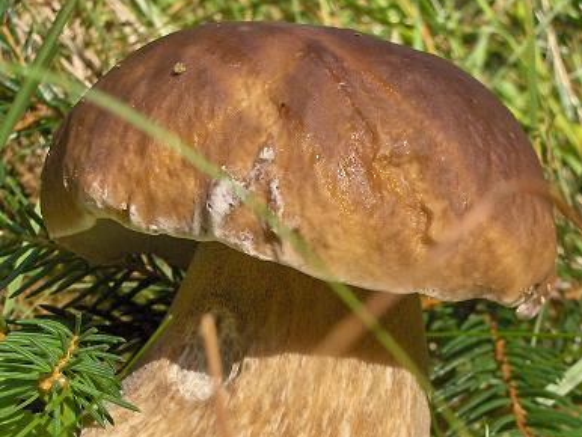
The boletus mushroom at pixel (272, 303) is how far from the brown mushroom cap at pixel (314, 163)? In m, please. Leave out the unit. 0.056
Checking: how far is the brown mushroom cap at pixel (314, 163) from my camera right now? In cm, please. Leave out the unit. 31.5
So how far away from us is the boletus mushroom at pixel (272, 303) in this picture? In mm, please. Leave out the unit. 361
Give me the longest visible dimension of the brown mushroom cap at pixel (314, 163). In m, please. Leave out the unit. 0.114
